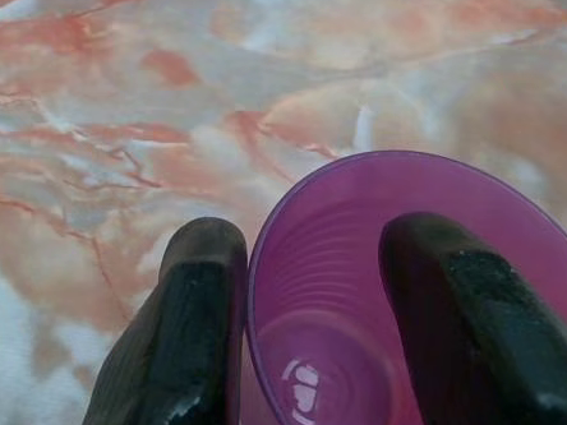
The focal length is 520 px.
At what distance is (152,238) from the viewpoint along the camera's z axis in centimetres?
17.8

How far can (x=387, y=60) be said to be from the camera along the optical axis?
0.250m

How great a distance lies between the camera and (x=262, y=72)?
23.2cm

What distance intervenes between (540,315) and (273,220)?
0.059 metres

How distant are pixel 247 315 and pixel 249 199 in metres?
0.114

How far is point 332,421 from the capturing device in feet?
0.501

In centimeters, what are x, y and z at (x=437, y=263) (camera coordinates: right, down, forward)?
(2.3, 0.8, 7.9)

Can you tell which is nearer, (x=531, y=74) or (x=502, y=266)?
(x=502, y=266)

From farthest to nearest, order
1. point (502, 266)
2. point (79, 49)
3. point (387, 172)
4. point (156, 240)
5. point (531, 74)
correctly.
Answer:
point (531, 74) > point (79, 49) > point (156, 240) > point (387, 172) > point (502, 266)

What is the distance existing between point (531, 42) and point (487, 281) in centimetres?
24.6

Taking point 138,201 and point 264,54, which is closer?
point 138,201

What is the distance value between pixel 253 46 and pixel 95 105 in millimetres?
79

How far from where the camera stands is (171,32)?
23.6 cm

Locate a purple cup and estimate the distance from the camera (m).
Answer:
(337,374), 0.158 m

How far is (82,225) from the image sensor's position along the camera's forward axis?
6.87 inches

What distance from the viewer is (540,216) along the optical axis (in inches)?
4.81

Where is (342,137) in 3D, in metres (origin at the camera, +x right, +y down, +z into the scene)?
(0.025, -0.032, 0.221)

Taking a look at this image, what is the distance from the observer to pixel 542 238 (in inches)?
4.80
